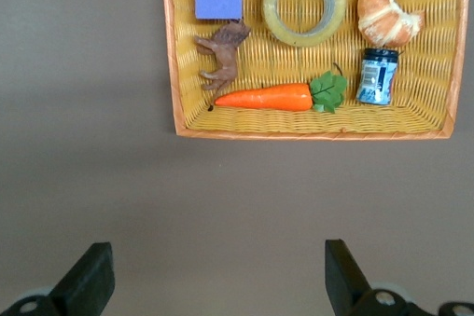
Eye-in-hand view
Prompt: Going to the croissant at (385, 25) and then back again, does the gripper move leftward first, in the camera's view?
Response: No.

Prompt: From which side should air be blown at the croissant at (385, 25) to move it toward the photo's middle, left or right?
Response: Right.

